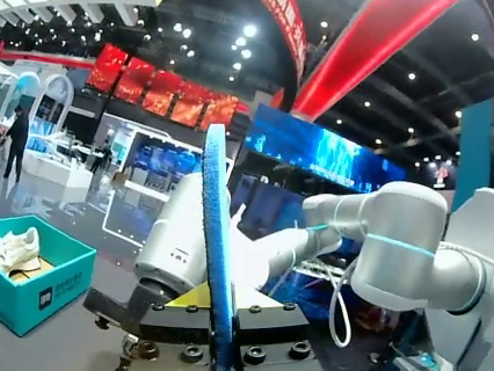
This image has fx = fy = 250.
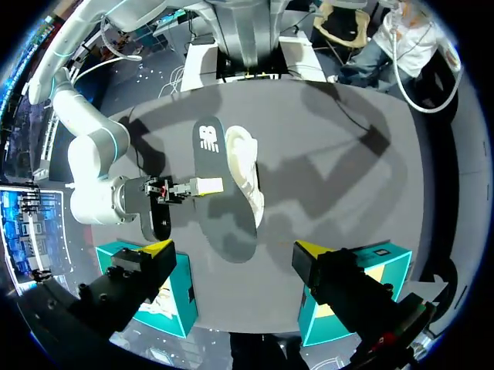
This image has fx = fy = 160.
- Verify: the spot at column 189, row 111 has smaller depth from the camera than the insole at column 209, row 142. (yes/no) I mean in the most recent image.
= no
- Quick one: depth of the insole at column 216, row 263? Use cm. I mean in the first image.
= 8
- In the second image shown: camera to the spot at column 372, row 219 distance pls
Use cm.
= 43
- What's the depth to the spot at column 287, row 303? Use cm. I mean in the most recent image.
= 45
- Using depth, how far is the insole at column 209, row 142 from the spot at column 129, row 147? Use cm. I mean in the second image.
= 51
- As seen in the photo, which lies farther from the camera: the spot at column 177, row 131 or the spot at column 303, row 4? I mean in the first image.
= spot at column 177, row 131
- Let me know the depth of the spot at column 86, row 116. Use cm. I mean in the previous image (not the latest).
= 514
